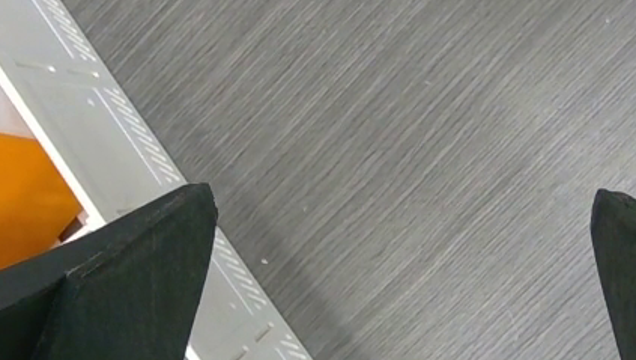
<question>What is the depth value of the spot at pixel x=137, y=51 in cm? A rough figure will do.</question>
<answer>37cm</answer>
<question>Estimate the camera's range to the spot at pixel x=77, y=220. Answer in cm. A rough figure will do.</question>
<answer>38cm</answer>
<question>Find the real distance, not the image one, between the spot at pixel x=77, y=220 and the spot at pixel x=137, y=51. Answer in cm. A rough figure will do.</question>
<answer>10cm</answer>
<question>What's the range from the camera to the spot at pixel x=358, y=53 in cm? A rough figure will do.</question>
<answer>34cm</answer>
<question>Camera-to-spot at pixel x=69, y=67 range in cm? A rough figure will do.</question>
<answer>34cm</answer>
